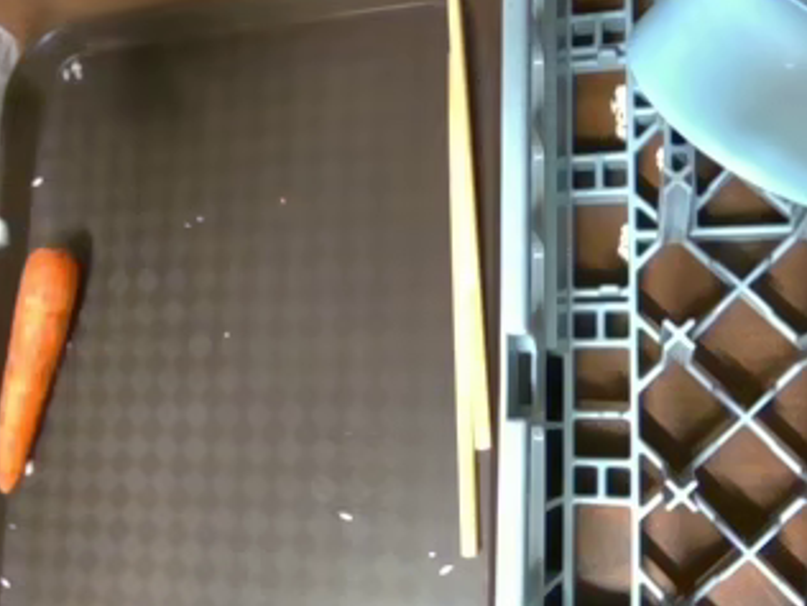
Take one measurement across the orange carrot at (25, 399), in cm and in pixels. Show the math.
Real size ≈ 13.6 cm
Edge pixels: (7, 493), (56, 249)
Size in the image = √((56 - 7)² + (493 - 249)²) = 249 px
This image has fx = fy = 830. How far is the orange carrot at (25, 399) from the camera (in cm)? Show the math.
Depth = focal length · real size / size in the image = 830 · 13.6 / 249 = 45.3 cm
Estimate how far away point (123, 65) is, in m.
0.475
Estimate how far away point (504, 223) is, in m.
0.291
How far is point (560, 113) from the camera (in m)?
0.362
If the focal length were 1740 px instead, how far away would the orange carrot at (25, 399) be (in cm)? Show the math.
Depth = focal length · real size / size in the image = 1740 · 13.6 / 249 = 95.0 cm
